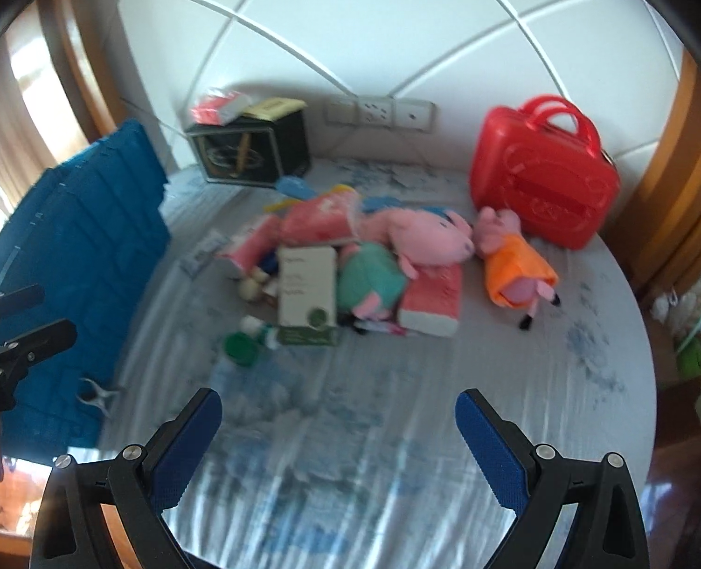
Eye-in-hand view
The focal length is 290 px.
Is it the case that pixel (151, 272) is closer to the camera than pixel (498, 334)? (Y/N)
N
Depth to pixel (401, 482), please. [m] Tell me briefly.
About 0.303 m from the camera.
Estimate the distance from the camera to pixel (347, 402). [m] Answer in a sentence.
I'd say 0.370 m.
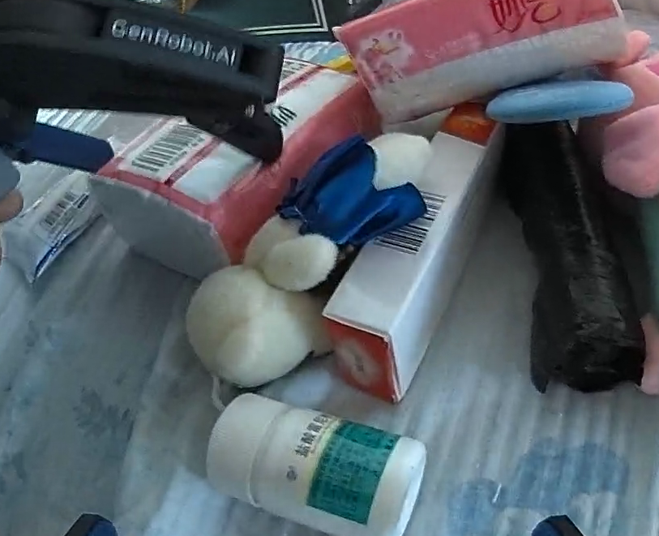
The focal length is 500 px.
Is it the case that the pill bottle at pixel (319, 469) is closer to the camera than pixel (111, 385)? (Y/N)
Y
Depth to pixel (656, 35), please. [m] Tell me briefly.
About 0.362 m from the camera.
Estimate the distance from the camera to pixel (109, 66). [m] Answer in a sentence.
I'd say 0.107 m.
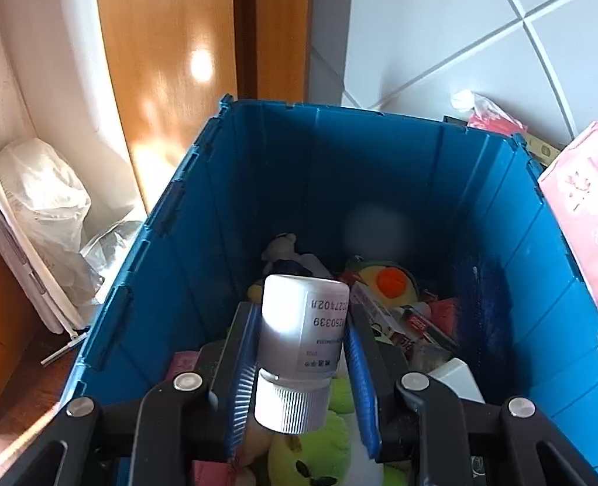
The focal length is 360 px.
Is it the case that the small white ribbed-cap bottle at pixel (299, 342) is closer to the camera than pixel (343, 231)? (Y/N)
Y
Depth to pixel (463, 191), please. [m] Tell me briefly.
About 0.493 m from the camera.
Estimate the distance from the camera to pixel (488, 34). [m] Answer in a sentence.
I'd say 0.567 m.
